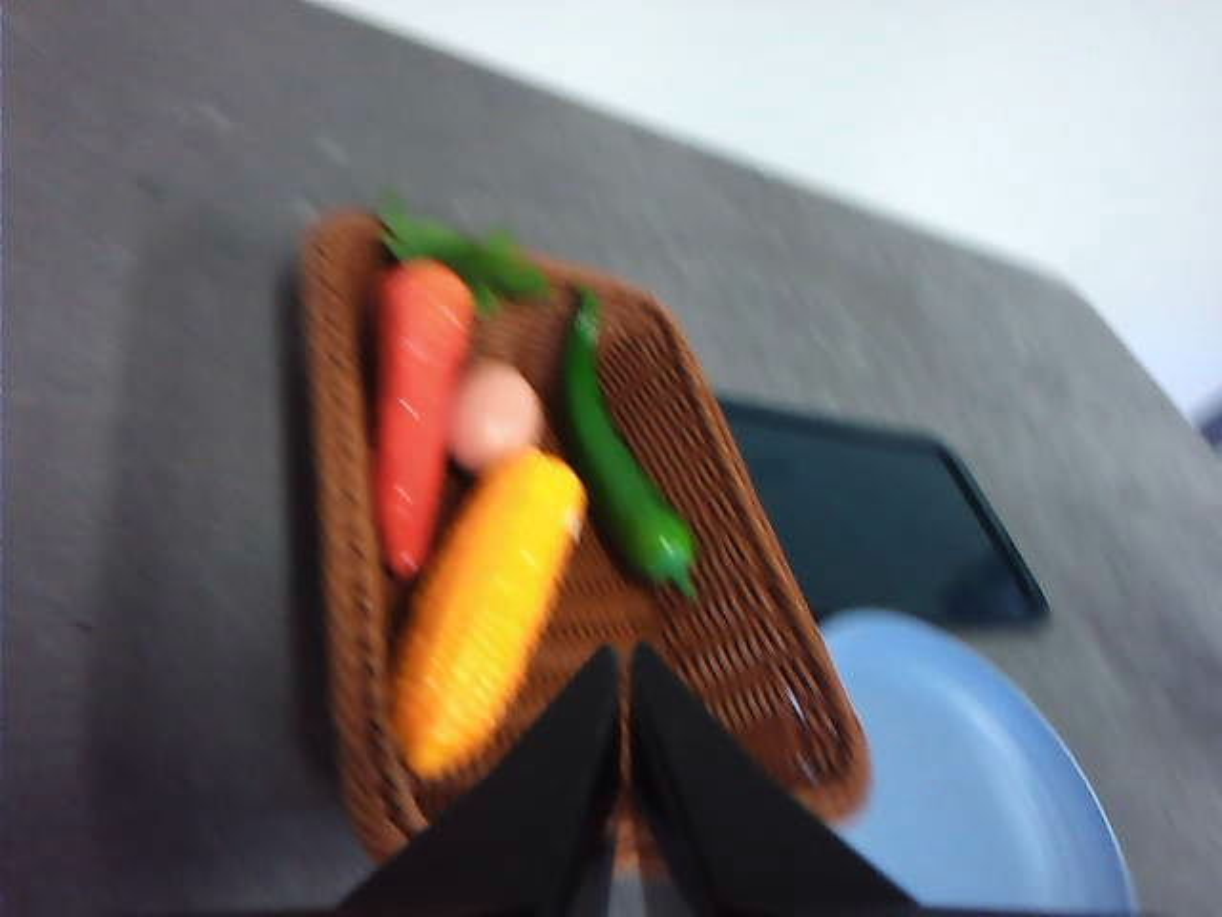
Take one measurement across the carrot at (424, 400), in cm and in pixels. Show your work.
True span ≈ 13.3 cm
Endpoints: (421, 566), (427, 261)
Apparent span = √((427 − 421)² + (566 − 261)²) = 305 px
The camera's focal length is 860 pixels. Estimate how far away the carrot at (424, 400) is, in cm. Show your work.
Depth = focal length × true span / apparent span = 860 × 13.3 / 305 = 37.5 cm
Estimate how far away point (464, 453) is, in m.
0.370
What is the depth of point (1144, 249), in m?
1.064
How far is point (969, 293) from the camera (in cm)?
91.1
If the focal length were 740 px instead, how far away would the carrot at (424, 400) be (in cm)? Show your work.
Depth = focal length × true span / apparent span = 740 × 13.3 / 305 = 32.3 cm
